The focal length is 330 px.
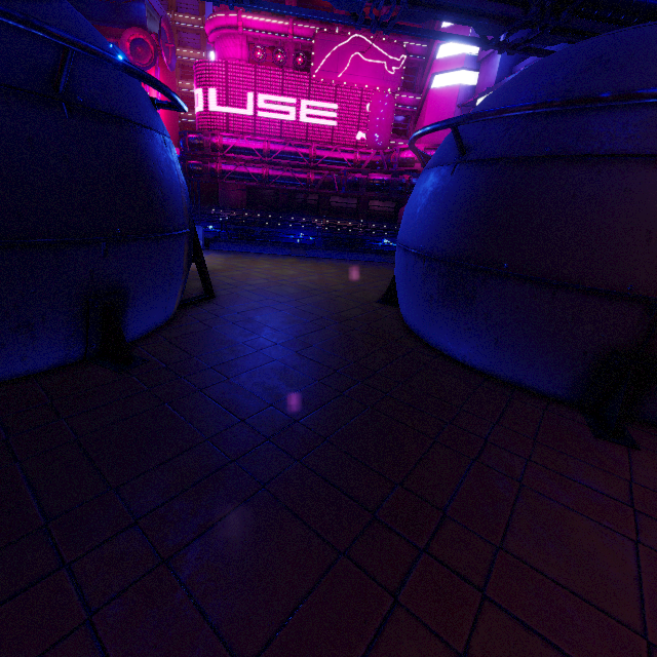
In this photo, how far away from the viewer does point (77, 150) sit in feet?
12.6

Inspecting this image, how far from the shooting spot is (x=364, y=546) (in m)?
2.50

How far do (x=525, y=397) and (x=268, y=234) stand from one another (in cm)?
2536

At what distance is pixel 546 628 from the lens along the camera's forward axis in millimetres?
2102

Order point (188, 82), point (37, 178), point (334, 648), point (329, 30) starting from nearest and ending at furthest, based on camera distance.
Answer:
point (334, 648) < point (37, 178) < point (329, 30) < point (188, 82)

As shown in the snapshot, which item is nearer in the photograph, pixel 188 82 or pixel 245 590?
pixel 245 590

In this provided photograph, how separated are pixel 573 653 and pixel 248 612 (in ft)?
6.53

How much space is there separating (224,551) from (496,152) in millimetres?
5791

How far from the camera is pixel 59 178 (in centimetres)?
369

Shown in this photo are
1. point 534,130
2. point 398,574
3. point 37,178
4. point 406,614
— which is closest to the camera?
point 406,614

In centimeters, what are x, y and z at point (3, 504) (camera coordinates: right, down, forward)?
(-252, 137, 255)

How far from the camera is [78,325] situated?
4.35 metres

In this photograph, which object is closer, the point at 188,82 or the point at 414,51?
the point at 414,51

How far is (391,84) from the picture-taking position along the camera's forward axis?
35.7 metres

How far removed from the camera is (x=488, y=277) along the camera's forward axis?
4.79 m

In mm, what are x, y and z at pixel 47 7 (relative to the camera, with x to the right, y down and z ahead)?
(-3410, -3897, 3990)

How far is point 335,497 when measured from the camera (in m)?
2.89

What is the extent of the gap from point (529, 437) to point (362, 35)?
43408 mm

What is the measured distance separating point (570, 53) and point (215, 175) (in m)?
37.2

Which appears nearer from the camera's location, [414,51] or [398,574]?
[398,574]

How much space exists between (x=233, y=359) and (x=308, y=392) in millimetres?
1440

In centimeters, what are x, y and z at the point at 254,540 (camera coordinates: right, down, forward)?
(-56, 159, 247)

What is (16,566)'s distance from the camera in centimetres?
216
